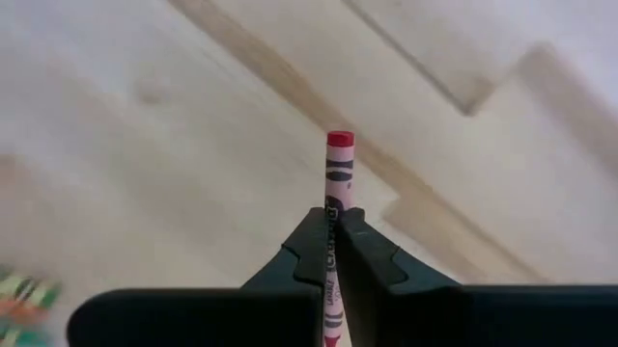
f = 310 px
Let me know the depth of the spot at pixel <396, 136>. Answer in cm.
Around 13.5 cm

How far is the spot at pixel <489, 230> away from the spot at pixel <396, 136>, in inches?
Around 2.5 in

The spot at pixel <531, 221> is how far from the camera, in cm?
Around 14.6 cm

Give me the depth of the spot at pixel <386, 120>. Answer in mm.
Around 133 mm

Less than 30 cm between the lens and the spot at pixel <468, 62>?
Yep

